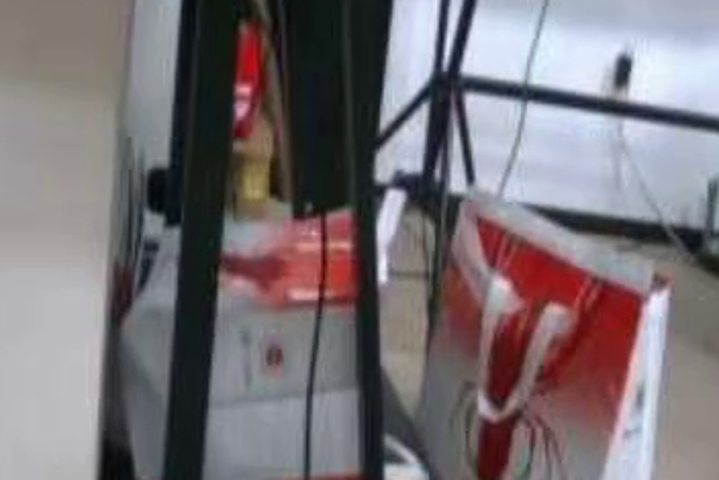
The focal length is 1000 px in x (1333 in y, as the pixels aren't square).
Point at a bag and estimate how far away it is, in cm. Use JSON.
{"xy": [544, 362], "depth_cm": 122.8}
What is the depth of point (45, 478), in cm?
84.2
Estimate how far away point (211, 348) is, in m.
0.960
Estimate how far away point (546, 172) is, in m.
2.971
